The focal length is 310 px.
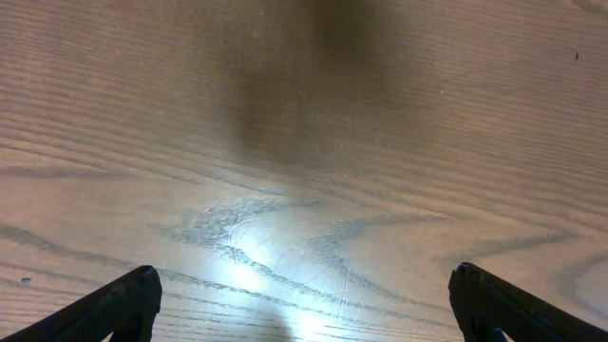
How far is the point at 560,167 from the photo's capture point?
0.250 meters

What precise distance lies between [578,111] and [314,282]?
254mm

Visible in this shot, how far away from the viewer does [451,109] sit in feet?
0.790

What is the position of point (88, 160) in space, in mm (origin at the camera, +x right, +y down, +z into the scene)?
(-160, -8, 224)

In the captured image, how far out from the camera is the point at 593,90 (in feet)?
0.814

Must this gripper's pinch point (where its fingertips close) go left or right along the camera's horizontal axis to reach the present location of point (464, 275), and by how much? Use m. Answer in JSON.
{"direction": "right", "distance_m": 0.047}

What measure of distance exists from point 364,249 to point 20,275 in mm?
258

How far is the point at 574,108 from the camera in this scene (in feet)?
0.813

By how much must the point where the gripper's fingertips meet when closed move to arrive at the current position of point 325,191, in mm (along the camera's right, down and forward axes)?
(15, -18, 142)

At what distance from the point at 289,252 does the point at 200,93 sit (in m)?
0.137

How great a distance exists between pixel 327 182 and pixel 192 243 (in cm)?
11.2

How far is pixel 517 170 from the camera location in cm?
24.8

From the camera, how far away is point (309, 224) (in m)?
0.238

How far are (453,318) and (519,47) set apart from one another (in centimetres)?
22.5

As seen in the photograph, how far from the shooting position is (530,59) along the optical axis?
243 millimetres

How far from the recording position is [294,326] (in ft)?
0.795

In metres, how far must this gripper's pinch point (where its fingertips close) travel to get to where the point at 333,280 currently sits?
0.157

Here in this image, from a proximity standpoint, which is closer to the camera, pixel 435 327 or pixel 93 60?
pixel 93 60

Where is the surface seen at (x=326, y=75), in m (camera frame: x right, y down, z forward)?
(0.015, -0.072, 0.233)

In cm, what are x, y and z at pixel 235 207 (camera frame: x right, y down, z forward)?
(-5.4, 2.7, 23.4)

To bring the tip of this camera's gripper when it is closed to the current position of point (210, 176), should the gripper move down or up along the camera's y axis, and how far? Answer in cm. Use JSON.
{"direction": "up", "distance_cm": 3.0}

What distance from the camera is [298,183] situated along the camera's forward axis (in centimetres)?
23.6

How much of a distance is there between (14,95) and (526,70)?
0.386 meters

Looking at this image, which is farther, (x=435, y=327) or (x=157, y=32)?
(x=435, y=327)
